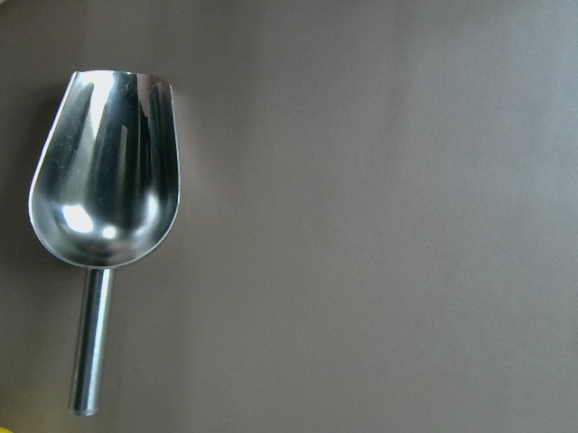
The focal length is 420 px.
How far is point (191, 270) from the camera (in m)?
0.326
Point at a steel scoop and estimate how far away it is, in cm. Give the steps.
Location: (103, 202)
Opposite edges: (30, 216), (144, 255)
Size in pixels = √((144 − 30)² + (255 − 216)²) = 120 px
Real size ≈ 7.7 cm
Distance from the camera = focal length × real size / size in pixels = 420 × 7.7 / 120 = 26.9 cm
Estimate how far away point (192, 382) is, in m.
0.330
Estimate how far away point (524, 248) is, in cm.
35.1
